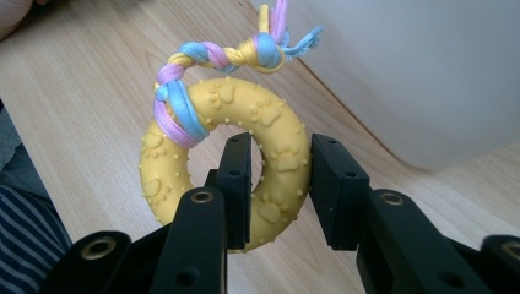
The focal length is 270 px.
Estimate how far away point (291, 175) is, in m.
0.093
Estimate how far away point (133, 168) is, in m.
0.222
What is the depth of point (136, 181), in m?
0.218
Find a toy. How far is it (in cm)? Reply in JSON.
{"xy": [228, 101], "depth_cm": 9.4}
